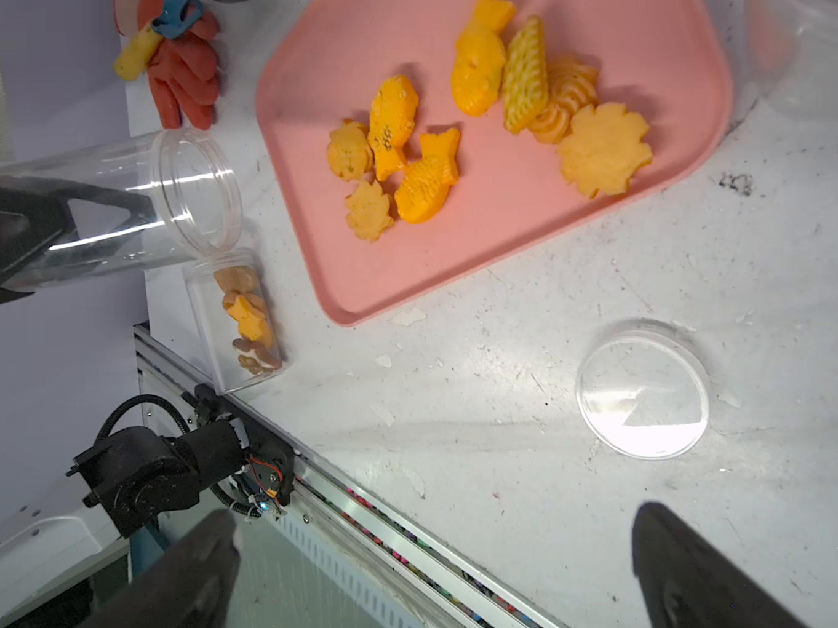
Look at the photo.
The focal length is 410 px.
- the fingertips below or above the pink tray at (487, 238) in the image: Below.
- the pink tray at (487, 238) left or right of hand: Right.
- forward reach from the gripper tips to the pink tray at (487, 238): 0.19 metres.
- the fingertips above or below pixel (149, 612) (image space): Above.
